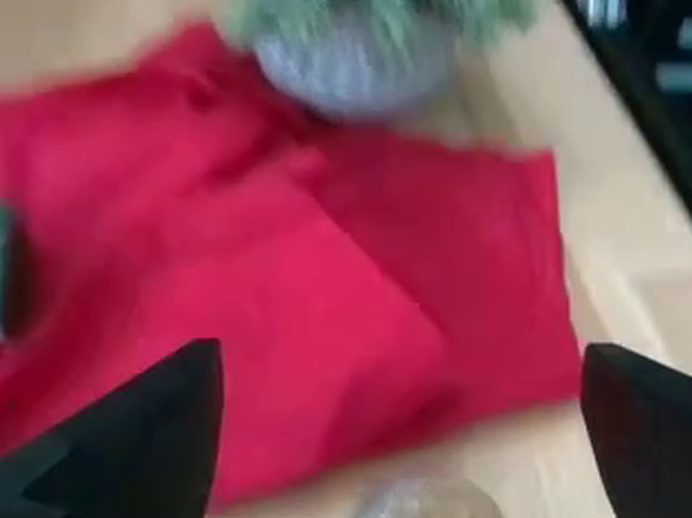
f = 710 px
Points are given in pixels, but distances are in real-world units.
straight-line distance point [466, 314] to point [541, 341]	2.8cm.
estimated depth of point [277, 481]	19.8cm.
farther one between point [541, 341] and point [422, 321]	Point [541, 341].
distance from point [550, 55] to point [422, 321]	25.5cm.
nearer the camera, point [152, 451] or point [466, 314]	Point [152, 451].
estimated depth of point [550, 55]	39.6cm.
sensor-to-point [438, 115] distance	34.6cm.
